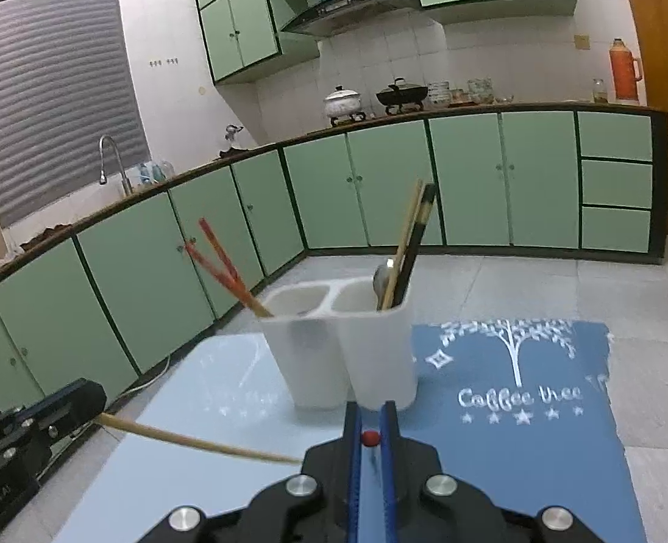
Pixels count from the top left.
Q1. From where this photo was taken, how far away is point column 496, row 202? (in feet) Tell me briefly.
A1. It's 5.7 feet away.

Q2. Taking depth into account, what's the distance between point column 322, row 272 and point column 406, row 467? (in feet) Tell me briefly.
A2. ~6.9 feet

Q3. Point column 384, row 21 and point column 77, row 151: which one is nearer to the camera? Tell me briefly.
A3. Point column 77, row 151 is the nearer one.

